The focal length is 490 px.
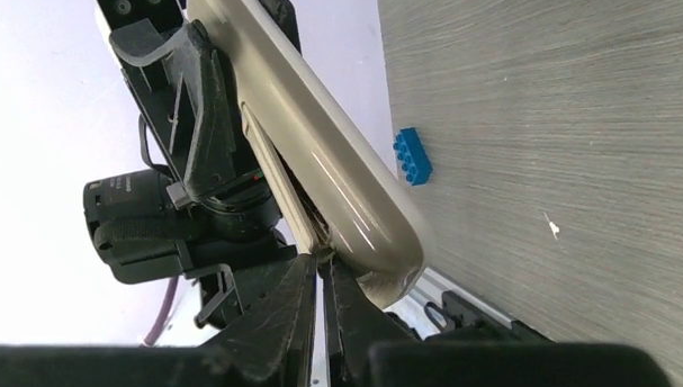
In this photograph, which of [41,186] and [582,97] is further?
[41,186]

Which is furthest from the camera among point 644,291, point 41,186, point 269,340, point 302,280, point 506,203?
point 41,186

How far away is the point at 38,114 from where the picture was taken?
62.6cm

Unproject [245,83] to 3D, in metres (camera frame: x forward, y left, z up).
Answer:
(0.164, 0.032, 0.037)

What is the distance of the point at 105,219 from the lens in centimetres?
28.8

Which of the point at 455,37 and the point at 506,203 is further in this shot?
the point at 455,37

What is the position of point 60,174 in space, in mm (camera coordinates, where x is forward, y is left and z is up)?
(644, 379, 25)

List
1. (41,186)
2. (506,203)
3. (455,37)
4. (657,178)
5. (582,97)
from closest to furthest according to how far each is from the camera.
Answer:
(657,178), (582,97), (506,203), (455,37), (41,186)

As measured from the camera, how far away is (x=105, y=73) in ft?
2.097

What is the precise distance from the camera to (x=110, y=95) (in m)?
0.645

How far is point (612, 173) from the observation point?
315mm

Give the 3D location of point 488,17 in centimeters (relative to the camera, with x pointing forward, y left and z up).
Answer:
(41.6, -12.3, 14.7)

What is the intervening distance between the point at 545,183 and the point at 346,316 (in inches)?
12.91

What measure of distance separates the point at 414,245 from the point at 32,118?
0.661 m

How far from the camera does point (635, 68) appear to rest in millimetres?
287

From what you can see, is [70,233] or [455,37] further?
[70,233]

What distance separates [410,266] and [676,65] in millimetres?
223

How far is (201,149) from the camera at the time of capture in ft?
0.619

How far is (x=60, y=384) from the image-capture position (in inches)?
1.25

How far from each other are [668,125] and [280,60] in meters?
0.231

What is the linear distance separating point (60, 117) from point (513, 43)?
1.845 feet

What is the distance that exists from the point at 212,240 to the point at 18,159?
17.95 inches

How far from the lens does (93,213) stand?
0.945 feet
